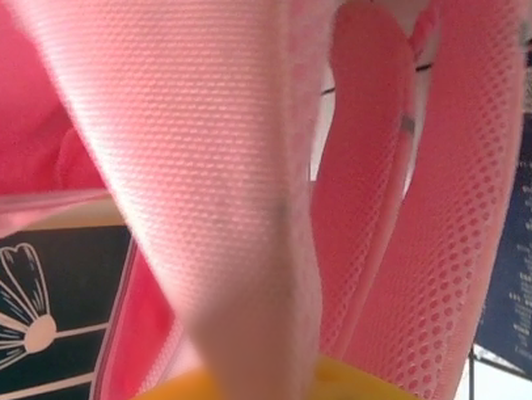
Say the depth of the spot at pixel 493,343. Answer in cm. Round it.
It's roughly 33 centimeters from the lens.
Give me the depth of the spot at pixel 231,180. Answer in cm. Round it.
Around 7 centimeters.
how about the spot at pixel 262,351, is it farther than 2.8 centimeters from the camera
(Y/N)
Y.
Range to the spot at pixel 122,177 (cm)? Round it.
Somewhere near 7 centimeters.
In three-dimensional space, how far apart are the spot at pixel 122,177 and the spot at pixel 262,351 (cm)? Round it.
roughly 3 centimeters
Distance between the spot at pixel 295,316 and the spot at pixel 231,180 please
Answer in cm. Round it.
It's about 2 centimeters.
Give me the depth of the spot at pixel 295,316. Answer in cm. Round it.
The camera is 7 centimeters from the spot at pixel 295,316.
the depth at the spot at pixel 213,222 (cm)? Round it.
Somewhere near 7 centimeters.
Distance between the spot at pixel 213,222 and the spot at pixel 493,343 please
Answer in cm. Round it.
They're about 31 centimeters apart.
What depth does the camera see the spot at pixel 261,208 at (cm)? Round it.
I'd estimate 7 centimeters.
